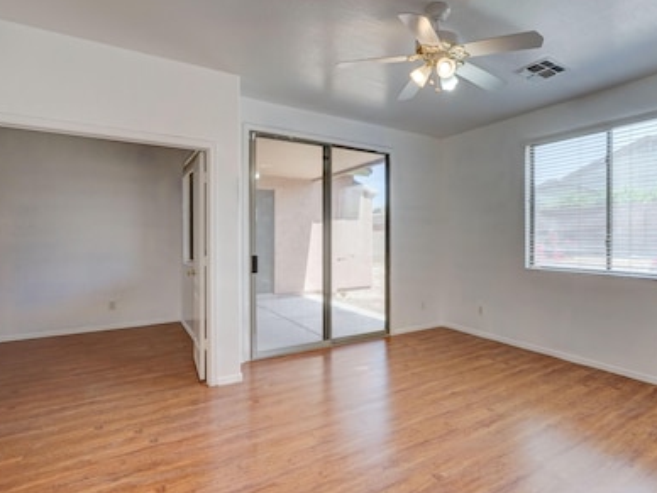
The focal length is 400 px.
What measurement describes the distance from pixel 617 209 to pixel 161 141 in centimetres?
408

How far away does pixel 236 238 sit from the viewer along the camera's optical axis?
152 inches

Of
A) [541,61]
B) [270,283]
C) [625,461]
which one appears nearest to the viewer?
[625,461]

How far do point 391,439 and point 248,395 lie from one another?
1.39m

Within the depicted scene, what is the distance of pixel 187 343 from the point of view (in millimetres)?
5328

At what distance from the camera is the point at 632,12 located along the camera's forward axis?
2.11 meters

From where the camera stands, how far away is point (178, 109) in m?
3.57

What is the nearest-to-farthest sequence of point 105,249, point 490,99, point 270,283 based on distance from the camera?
1. point 490,99
2. point 270,283
3. point 105,249

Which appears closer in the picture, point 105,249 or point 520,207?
point 520,207

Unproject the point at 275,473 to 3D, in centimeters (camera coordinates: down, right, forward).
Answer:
(126, -25, 236)

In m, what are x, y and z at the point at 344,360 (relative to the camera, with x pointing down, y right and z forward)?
(1.20, 0.23, 4.33)

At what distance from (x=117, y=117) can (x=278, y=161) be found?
159 centimetres

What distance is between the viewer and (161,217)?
650 centimetres

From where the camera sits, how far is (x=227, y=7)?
2586 millimetres

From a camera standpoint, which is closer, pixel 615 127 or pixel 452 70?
pixel 452 70

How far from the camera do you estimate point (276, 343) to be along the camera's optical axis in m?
4.63

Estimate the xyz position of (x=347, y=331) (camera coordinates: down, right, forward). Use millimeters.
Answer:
(1044, 310, 5018)

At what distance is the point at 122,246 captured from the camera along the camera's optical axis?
630cm

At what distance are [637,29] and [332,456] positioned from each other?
3412 mm

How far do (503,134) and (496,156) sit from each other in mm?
277

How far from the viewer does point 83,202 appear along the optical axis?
6076mm

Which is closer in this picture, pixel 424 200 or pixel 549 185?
pixel 549 185

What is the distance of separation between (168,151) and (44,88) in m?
3.35
